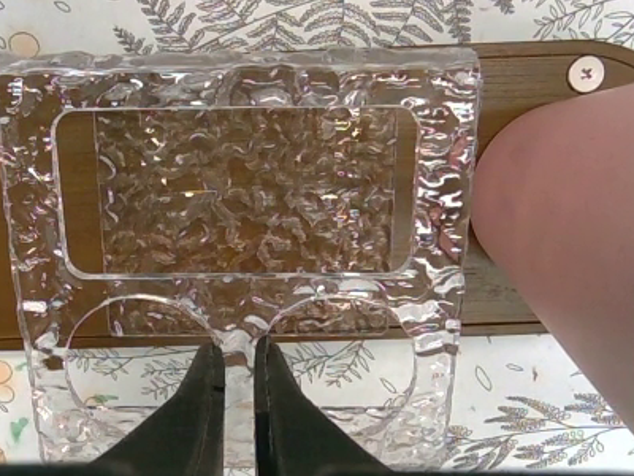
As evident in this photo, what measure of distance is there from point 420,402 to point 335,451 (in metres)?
0.068

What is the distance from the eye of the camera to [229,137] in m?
0.129

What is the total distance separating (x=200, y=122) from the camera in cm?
12.8

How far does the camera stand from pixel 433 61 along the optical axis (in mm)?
130

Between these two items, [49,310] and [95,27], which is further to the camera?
[95,27]

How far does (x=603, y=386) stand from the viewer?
0.119 metres

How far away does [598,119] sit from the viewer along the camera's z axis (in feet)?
0.468

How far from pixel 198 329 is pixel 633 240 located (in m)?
0.087

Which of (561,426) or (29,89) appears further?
(561,426)

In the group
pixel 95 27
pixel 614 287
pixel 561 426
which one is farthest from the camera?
pixel 561 426

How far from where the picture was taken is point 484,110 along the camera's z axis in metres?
0.216

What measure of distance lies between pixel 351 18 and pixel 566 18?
0.077m

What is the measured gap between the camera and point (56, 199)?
0.422ft

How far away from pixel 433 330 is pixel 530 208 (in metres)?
0.038

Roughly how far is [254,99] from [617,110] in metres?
0.076

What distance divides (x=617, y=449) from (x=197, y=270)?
0.228m

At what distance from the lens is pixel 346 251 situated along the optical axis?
138 mm

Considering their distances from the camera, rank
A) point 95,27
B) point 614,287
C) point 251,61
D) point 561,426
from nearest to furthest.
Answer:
point 614,287
point 251,61
point 95,27
point 561,426

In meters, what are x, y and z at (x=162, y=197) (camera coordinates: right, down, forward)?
(-0.033, -0.009, 0.132)

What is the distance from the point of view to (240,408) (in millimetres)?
142

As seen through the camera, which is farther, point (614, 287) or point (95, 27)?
point (95, 27)

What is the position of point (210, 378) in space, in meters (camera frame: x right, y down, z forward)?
(-0.020, 0.027, 0.117)

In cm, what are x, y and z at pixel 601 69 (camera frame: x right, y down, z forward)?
(9.1, -5.4, 21.4)
